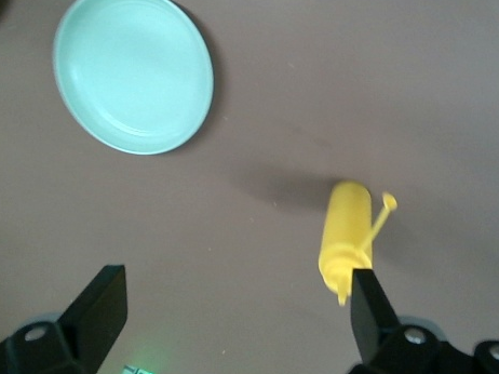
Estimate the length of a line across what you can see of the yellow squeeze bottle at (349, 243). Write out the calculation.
Real span ≈ 5.0 cm
Endpoints: (323, 232), (371, 252)
Span in pixels = √((371 - 323)² + (252 - 232)²) = 52 px
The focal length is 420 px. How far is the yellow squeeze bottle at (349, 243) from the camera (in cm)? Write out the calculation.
Depth = focal length × real span / span in pixels = 420 × 5.0 / 52 = 40.4 cm
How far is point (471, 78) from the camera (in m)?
0.430
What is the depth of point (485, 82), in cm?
42.8
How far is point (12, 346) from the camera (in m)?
0.103
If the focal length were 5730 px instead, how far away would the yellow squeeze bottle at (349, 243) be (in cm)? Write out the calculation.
Depth = focal length × real span / span in pixels = 5730 × 5.0 / 52 = 551.0 cm
